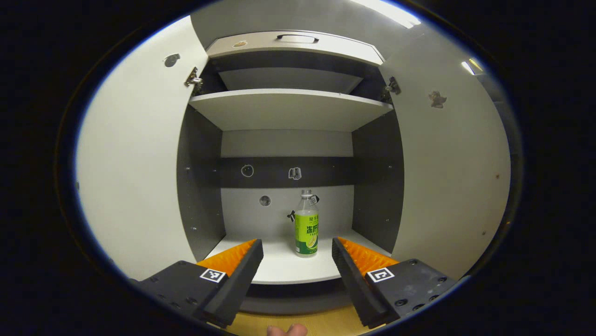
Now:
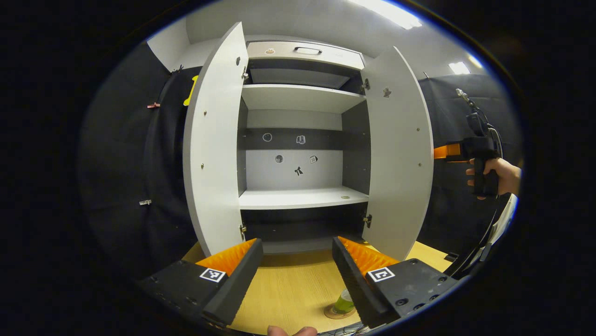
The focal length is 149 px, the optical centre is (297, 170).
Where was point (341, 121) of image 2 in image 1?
[352, 142]
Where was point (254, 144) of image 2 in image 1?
[231, 181]
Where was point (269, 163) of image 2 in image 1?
[252, 206]
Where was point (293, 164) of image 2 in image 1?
[284, 207]
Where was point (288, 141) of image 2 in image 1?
[277, 176]
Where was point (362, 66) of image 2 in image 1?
[380, 61]
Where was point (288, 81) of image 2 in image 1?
[276, 88]
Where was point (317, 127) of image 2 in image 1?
[318, 152]
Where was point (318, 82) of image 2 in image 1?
[318, 88]
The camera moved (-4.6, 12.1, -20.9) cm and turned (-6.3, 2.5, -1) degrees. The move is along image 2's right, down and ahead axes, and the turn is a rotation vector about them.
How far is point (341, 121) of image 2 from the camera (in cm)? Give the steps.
In image 1: (352, 142)
Lens distortion: too large to triangulate
Depth ≈ 72.5 cm
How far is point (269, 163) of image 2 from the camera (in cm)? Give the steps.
In image 1: (252, 206)
Lens distortion: too large to triangulate
Depth ≈ 68.3 cm
